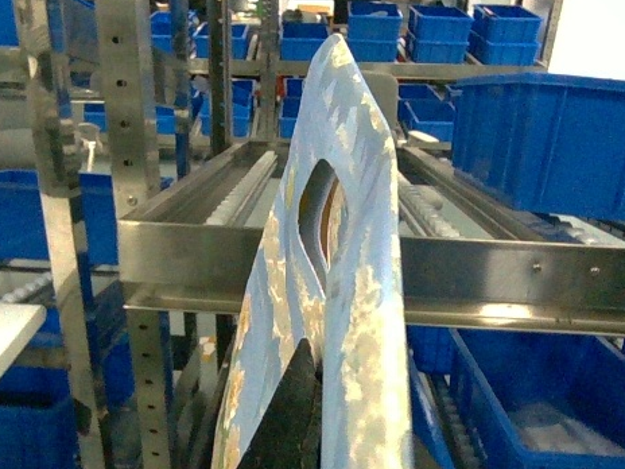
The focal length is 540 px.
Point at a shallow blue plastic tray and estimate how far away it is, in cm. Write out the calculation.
Location: (554, 144)
Edge pixels: (569, 214), (582, 77)
Apparent size = √((582 − 569)² + (214 − 77)²) = 138 px
True size ≈ 16.9 cm
Depth = focal length × true size ÷ apparent size = 540 × 16.9 ÷ 138 = 66.1 cm
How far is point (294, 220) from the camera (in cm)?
12.8
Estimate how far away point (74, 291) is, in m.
0.722
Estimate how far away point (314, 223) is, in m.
0.121
